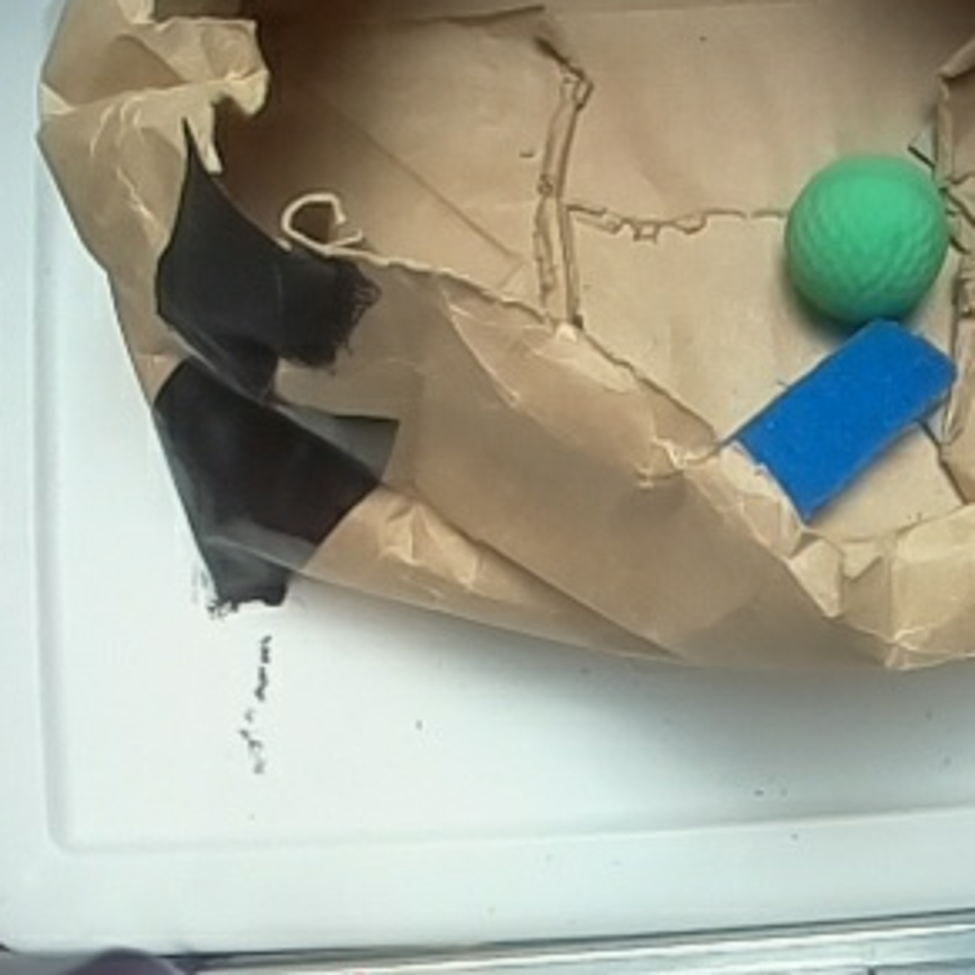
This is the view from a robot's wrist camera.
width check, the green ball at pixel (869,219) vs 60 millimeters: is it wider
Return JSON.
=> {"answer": false}
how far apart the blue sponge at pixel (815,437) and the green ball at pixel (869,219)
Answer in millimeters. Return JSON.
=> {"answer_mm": 53}
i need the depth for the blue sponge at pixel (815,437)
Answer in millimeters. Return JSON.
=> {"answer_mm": 277}
